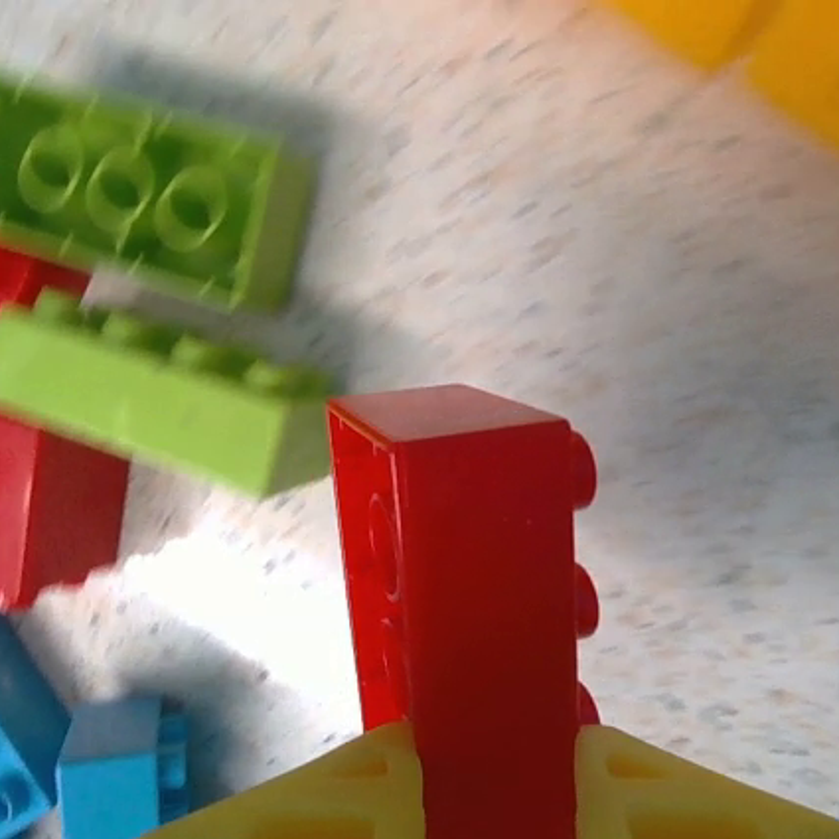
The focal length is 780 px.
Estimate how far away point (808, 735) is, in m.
0.165
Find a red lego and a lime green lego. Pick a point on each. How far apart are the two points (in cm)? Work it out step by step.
Red lego: at (10, 508), depth ≈ 15.7 cm
Lime green lego: at (196, 206), depth ≈ 15.4 cm
Difference in the image plane ≈ 7.2 cm
Depth difference = 15.7 - 15.4 = 0.3 cm
Distance = sqrt(difference in the image plane^2 + depth difference^2) = sqrt(7.2^2 + 0.3^2) = 7.2 cm
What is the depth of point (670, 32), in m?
0.121
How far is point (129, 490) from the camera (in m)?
0.186
